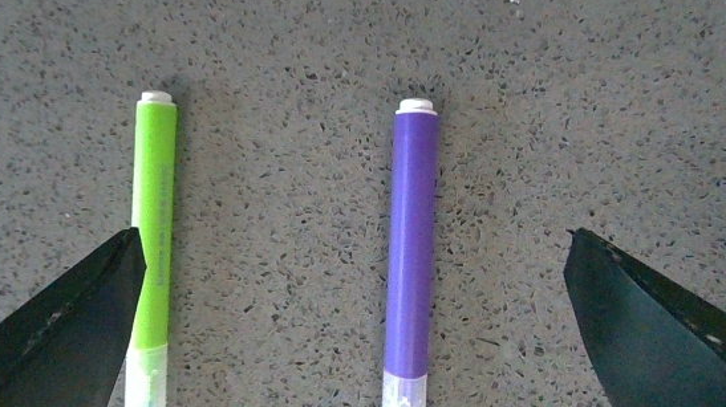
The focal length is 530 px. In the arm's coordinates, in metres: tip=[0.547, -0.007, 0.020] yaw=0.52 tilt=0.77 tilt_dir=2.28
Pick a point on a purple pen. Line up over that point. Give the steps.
Purple pen: pixel (414, 134)
Going straight down, the gripper lands at: (367, 256)
Gap right in the picture ≈ 0.018 m
Gap up in the picture ≈ 0.042 m
Picture right, in the arm's axes = (cos(yaw), sin(yaw)) = (cos(0.52), sin(0.52)) = (0.868, 0.497)
Picture up, in the arm's axes = (-sin(yaw), cos(yaw)) = (-0.497, 0.868)
Move = gap right × picture right + gap up × picture up = 0.018 × (0.868, 0.497) + 0.042 × (-0.497, 0.868) = (-0.005, 0.045) m
New position = tip + move = (0.547, -0.007) + (-0.005, 0.045) = (0.542, 0.038) m
Distance to move = √((-0.005)² + 0.045²) = 0.045 m
Lined up before moving (within 0.02 m)? 0.045 ≥ 0.02, so no
